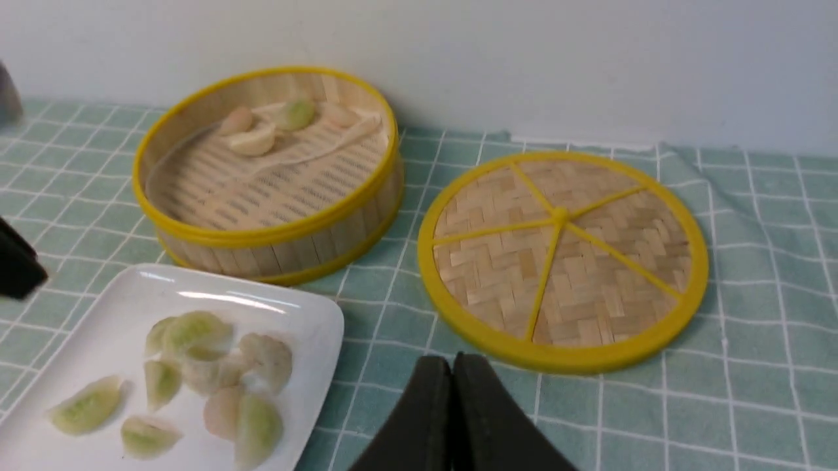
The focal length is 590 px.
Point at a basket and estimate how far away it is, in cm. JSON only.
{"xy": [295, 236], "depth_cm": 51.8}
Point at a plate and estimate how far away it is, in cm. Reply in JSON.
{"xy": [152, 292], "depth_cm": 55.3}
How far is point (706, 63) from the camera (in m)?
0.56
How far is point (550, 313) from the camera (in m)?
0.48
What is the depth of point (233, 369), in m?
0.49
